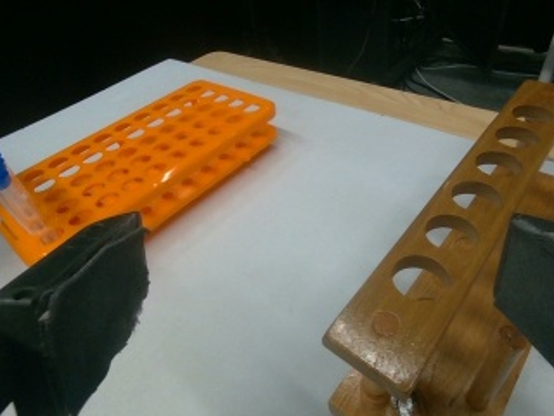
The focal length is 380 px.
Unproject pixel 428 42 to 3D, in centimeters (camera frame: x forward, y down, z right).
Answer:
(186.4, -82.8, 76.0)

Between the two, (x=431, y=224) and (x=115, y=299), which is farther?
(x=431, y=224)

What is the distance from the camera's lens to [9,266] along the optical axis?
1.034ft

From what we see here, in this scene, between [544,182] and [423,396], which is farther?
[544,182]

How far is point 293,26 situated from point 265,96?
3.864 ft

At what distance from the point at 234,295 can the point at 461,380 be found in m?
0.146

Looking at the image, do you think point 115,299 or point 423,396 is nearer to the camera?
point 115,299

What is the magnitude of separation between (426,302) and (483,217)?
0.057 metres

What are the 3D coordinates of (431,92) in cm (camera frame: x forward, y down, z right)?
(169.3, -52.3, 70.4)

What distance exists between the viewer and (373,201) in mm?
311

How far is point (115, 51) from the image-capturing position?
3.877 feet

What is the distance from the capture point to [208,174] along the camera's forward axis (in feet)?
1.107

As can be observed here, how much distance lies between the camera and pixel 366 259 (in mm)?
270

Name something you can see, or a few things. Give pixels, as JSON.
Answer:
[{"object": "wooden rack", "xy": [468, 200]}]

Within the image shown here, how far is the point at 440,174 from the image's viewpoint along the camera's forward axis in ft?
1.070

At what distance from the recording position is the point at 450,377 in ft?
0.622

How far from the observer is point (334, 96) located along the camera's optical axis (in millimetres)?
501

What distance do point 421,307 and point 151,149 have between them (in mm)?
263
